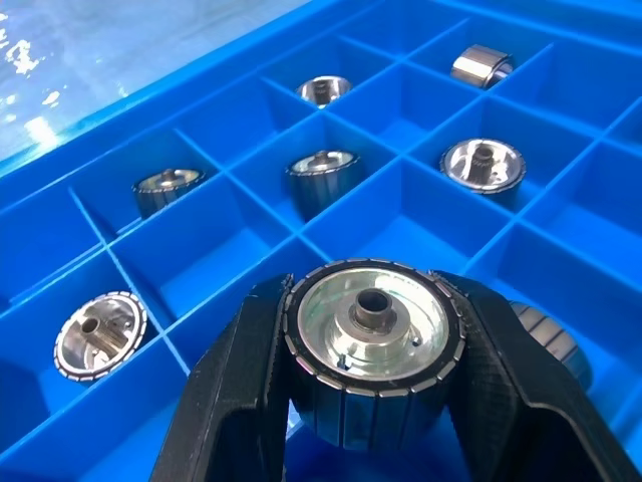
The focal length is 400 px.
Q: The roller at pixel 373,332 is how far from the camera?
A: About 0.073 m.
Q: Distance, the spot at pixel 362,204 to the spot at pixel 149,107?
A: About 0.105 m.
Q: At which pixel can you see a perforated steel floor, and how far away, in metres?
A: Not in view.
